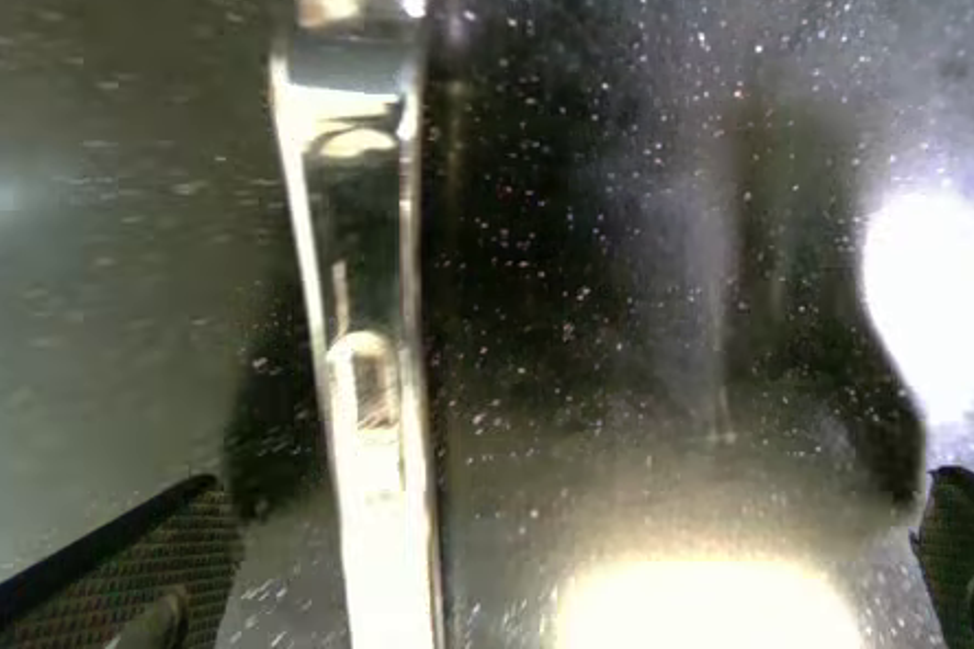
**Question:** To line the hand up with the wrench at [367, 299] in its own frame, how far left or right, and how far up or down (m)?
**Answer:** 0.026 meters to the left, 0.028 meters up.

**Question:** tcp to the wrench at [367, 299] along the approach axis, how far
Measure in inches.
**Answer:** 0.4 inches.

